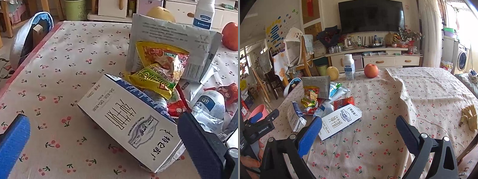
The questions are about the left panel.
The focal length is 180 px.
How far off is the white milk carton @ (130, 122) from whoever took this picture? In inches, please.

approx. 7.5 in

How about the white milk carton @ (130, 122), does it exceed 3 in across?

no

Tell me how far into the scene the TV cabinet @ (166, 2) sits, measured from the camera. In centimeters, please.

approx. 136.1 cm

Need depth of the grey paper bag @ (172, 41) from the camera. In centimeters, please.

approx. 26.3 cm

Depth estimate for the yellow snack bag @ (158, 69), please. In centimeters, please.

approx. 24.2 cm

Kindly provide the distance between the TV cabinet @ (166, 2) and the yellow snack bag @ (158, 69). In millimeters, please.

approx. 1298 mm

